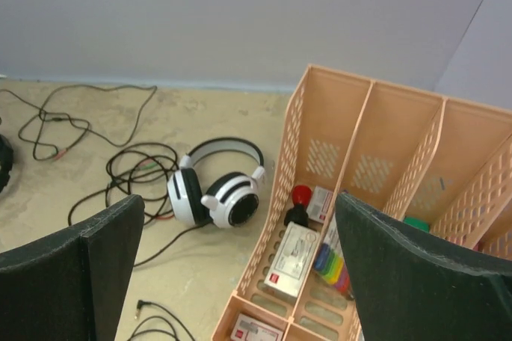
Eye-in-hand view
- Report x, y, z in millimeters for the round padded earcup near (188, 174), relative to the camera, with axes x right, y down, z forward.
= (-90, 13, 546)
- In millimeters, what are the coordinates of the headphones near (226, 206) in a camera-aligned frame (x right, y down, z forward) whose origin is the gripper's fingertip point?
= (-24, 48, 368)
